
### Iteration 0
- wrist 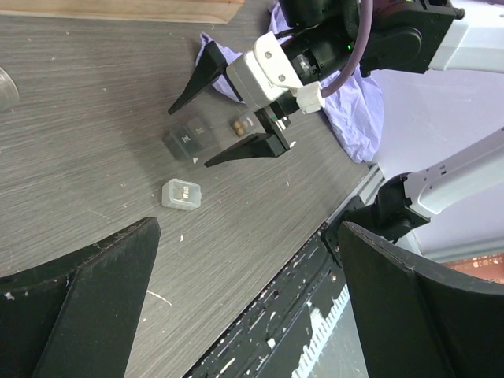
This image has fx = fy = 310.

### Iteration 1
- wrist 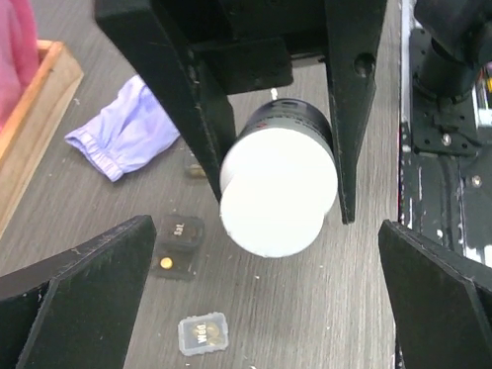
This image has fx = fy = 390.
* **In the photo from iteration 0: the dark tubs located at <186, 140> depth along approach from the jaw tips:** 201 mm
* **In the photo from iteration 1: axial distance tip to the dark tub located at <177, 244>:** 101 mm
